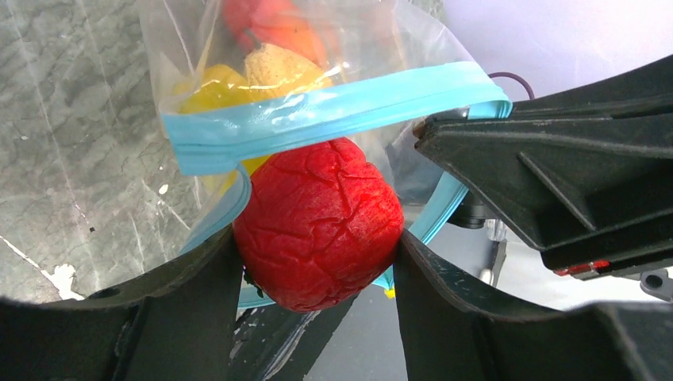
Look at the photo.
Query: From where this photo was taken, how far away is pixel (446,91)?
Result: Somewhere near 9.8 centimetres.
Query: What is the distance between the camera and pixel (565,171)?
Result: Depth: 12.9 centimetres.
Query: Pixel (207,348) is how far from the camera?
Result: It's 9.5 centimetres away.
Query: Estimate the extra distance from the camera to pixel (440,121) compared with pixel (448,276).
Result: 3.4 centimetres more distance.
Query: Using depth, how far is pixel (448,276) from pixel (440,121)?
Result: Around 5.9 centimetres, point to point.
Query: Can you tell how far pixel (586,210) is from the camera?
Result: About 13.6 centimetres.
